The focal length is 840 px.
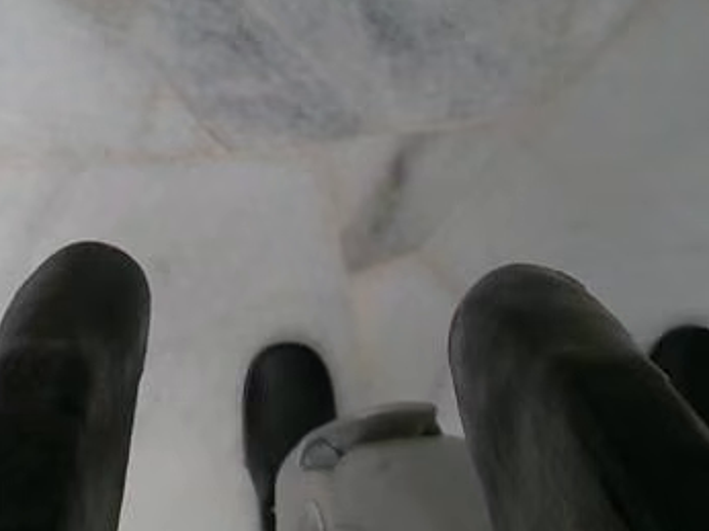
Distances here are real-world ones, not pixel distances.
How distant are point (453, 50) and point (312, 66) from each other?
0.361 feet

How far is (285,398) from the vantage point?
2.028 ft

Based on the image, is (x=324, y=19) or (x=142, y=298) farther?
(x=324, y=19)

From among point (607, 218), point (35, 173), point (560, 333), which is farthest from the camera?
point (607, 218)

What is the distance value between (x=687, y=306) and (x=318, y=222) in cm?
29.7

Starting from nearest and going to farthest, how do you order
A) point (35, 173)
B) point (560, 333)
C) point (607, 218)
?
point (560, 333), point (35, 173), point (607, 218)

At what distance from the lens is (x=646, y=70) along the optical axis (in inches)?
26.86

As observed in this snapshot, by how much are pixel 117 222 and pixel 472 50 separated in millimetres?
304

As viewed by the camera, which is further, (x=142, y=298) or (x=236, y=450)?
(x=236, y=450)

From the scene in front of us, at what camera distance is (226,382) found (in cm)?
63.8

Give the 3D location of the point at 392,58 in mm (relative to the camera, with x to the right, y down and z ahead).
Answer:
(28, -159, 652)

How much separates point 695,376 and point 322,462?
1.382 ft

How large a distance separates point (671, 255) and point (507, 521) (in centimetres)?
63.8

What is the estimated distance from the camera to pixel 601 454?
0.071 metres

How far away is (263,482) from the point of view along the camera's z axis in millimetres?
620

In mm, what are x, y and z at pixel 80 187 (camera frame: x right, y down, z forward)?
(-210, -60, 619)

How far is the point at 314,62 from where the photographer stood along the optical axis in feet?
2.109

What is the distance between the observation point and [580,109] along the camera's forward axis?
0.674m

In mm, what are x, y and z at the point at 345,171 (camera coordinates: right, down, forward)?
(-8, -72, 648)

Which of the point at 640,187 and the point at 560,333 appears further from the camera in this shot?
the point at 640,187

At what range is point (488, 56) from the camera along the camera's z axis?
0.663 m

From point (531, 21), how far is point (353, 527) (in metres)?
0.492

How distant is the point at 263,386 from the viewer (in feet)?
2.050
